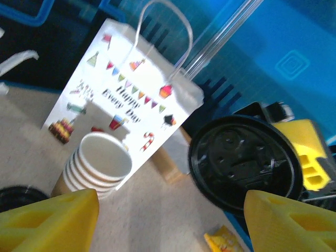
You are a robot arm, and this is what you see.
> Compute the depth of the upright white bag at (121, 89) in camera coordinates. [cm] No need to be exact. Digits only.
37
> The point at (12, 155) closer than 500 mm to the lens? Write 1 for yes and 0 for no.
1
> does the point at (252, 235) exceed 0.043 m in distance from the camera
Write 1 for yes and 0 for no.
1
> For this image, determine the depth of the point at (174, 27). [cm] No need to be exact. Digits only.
64
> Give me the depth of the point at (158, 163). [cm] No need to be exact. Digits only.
61
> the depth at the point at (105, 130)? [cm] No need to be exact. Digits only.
41
